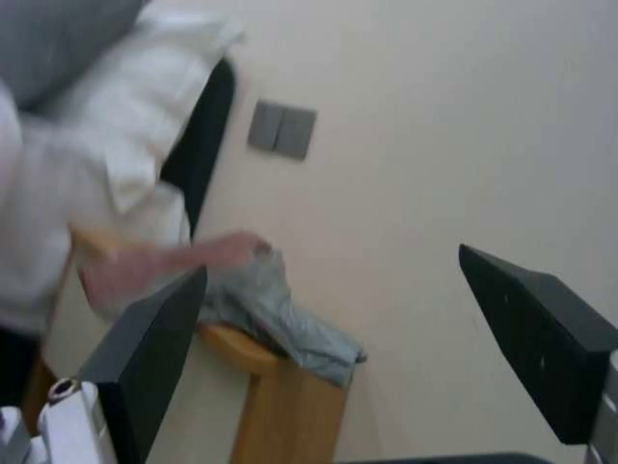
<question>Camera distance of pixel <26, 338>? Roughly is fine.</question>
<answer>Around 0.52 m.</answer>
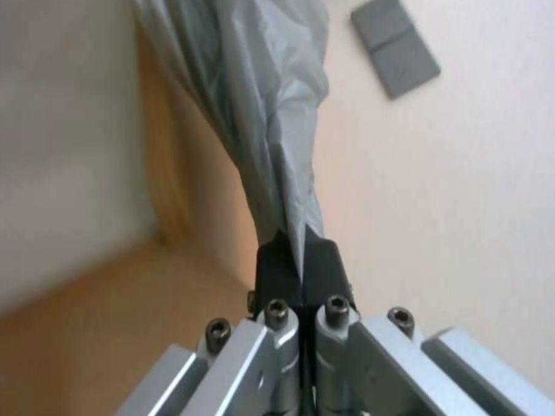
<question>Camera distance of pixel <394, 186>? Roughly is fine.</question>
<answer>Around 0.45 m.</answer>
